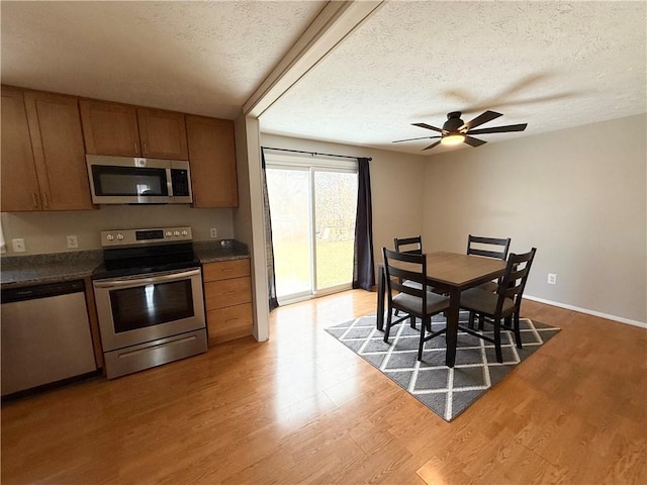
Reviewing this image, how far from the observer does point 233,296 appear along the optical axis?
264cm

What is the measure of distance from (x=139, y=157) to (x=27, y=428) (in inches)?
81.6

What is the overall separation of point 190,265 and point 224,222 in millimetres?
863

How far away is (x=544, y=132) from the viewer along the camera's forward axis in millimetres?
3387

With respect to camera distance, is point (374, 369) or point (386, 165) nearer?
point (374, 369)

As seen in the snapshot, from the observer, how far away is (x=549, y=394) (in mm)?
1902

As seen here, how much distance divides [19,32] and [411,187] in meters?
4.71

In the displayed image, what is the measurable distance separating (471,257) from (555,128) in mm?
1992

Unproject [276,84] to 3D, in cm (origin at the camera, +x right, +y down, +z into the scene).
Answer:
(-32, -106, 176)

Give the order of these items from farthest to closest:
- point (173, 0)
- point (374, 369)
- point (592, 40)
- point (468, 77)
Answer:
point (374, 369) → point (468, 77) → point (592, 40) → point (173, 0)

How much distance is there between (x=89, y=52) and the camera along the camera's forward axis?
4.98ft

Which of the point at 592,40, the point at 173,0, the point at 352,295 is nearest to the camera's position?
the point at 173,0

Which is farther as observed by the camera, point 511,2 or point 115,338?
point 115,338

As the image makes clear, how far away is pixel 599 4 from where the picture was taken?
4.01ft

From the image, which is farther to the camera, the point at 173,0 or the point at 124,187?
the point at 124,187

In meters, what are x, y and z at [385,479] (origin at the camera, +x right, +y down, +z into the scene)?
(0.32, 1.22, 1.35)

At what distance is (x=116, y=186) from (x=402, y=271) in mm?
2583

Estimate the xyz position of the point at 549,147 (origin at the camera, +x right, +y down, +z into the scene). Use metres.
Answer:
(2.91, -1.23, 3.38)

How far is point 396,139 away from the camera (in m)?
3.68

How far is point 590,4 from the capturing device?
4.00 feet

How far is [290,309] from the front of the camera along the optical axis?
354 cm

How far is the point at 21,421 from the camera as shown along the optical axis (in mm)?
1728

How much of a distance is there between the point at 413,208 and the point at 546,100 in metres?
2.67
